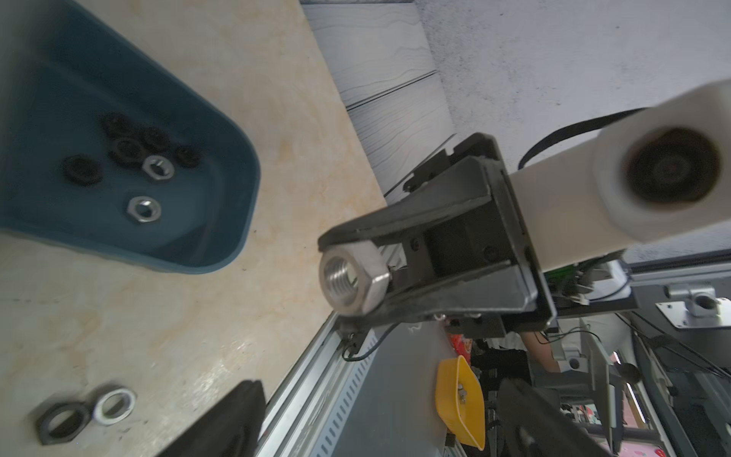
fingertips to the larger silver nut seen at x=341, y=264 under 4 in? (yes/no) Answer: yes
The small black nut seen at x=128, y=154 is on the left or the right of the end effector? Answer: left
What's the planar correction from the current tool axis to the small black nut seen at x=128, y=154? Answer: 9.0 in left, 1.9 in up
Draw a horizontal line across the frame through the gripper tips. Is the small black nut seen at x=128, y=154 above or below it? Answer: above
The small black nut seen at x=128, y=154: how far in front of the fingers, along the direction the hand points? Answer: 7.3 in
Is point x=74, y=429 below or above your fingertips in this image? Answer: below
